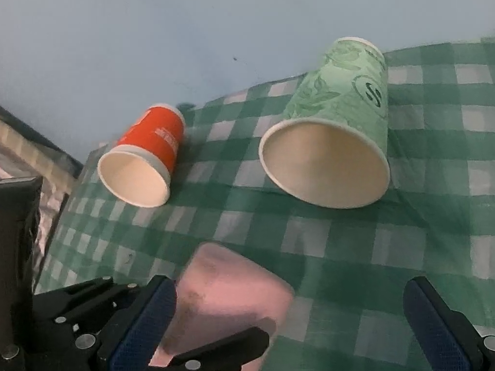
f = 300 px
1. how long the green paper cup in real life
Roughly 0.102 metres.
